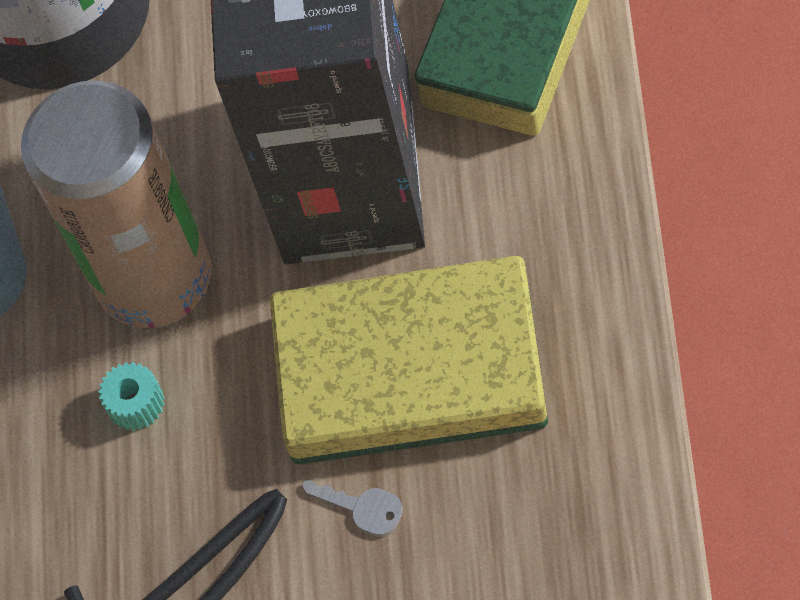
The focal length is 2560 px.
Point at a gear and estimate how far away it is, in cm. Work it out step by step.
Location: (129, 385)
Edge pixels: (117, 368), (146, 426)
Span in the image = √((146 − 117)² + (426 − 368)²) = 65 px
Actual span ≈ 2.8 cm
Depth = focal length × actual span / span in the image = 2560 × 2.8 / 65 = 110.3 cm
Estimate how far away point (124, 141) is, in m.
1.007
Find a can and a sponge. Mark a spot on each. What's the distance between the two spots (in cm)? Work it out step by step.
Can: at (117, 203), depth ≈ 101.3 cm
Sponge: at (407, 360), depth ≈ 107.3 cm
Gap in the image plane ≈ 13.1 cm
Depth gap = 107.3 − 101.3 = 6.0 cm
Distance = √(gap in the image plane² + depth gap²) = √(13.1² + 6.0²) = 14.4 cm
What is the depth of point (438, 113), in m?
1.149
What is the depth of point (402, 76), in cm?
110.8
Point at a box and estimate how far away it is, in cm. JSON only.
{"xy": [322, 122], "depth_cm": 101.4}
